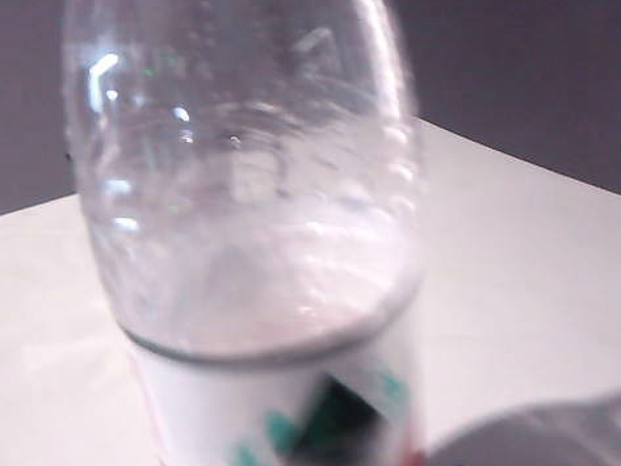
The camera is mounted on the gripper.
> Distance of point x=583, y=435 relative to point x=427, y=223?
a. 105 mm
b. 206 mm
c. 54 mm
b. 206 mm
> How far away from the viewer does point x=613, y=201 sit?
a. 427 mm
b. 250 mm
a. 427 mm
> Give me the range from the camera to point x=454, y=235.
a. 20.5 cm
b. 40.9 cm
b. 40.9 cm
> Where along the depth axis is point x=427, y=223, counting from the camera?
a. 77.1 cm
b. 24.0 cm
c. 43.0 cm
c. 43.0 cm
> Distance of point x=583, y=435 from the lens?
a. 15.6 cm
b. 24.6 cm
b. 24.6 cm
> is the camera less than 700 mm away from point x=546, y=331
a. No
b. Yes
b. Yes
